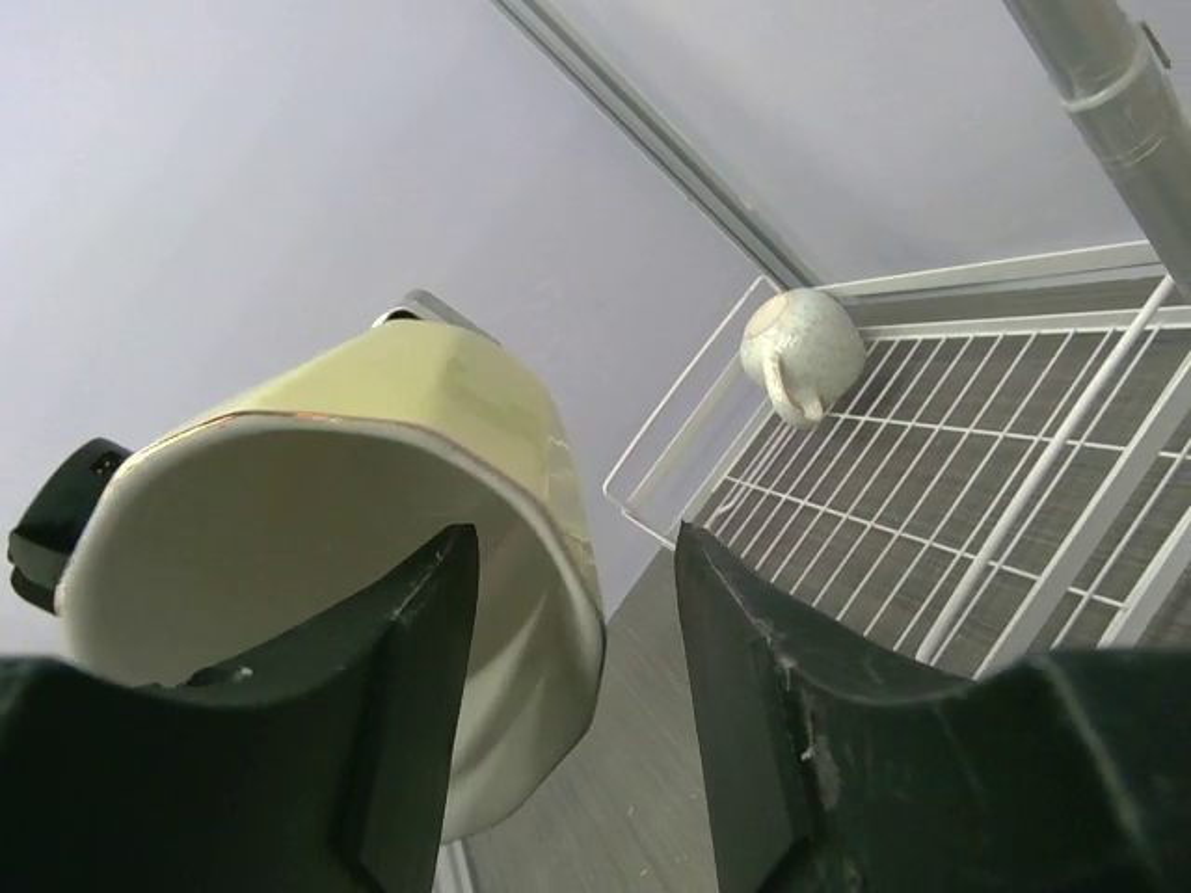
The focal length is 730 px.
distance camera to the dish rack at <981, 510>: 19.3 in
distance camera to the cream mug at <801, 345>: 23.3 in
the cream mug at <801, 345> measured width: 4.0 in
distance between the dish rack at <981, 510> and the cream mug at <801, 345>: 7.4 in
